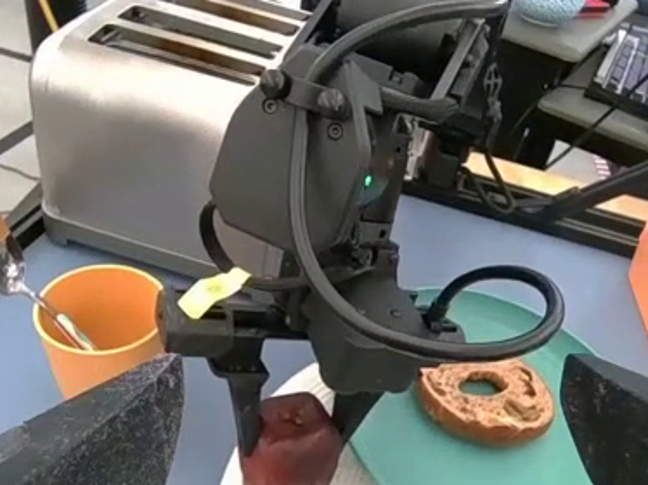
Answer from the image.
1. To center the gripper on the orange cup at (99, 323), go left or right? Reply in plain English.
I'm going with left.
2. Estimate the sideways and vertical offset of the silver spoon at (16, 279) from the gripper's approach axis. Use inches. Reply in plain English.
Move the gripper 8 inches left and 2 inches down.
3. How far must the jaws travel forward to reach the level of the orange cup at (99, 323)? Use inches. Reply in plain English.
Still 10 inches.
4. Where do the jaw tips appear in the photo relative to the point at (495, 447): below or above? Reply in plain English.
In the photo, the jaw tips are above the point at (495, 447).
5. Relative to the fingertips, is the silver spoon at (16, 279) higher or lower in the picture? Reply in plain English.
In the picture, the silver spoon at (16, 279) appears higher than the fingertips.
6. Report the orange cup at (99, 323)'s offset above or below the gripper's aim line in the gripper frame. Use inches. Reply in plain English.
The up/down offset of the orange cup at (99, 323) from the tool axis, in the end effector's frame, is 4 inches down.
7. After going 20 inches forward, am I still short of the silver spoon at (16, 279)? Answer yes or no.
No
